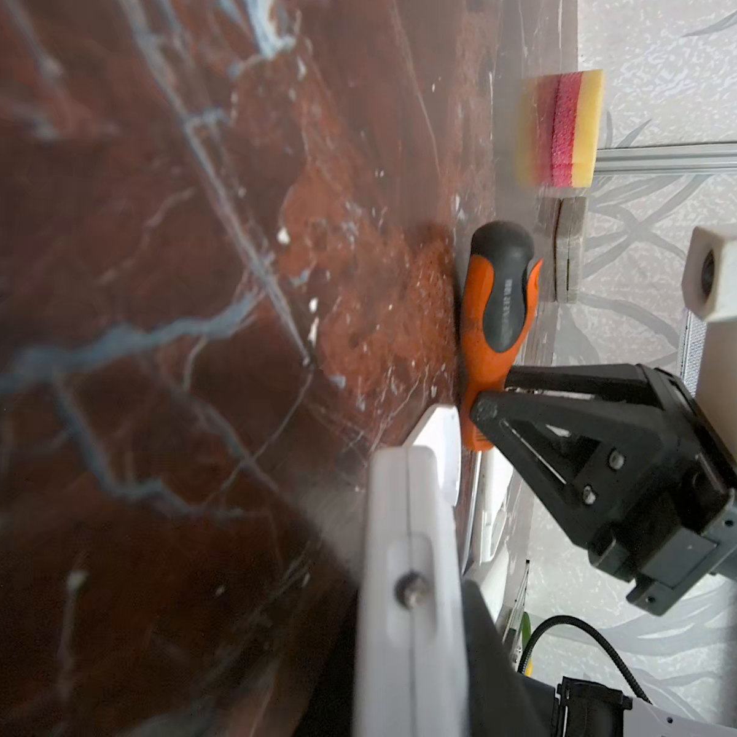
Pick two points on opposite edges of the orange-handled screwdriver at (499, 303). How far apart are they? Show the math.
Physical size ≈ 10.1 cm
Opposite edges: (478, 450), (511, 223)
Size in the image = √((511 - 478)² + (450 - 223)²) = 229 px
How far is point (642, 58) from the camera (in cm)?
57.3
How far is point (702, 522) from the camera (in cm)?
15.1
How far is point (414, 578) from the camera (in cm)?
6.3
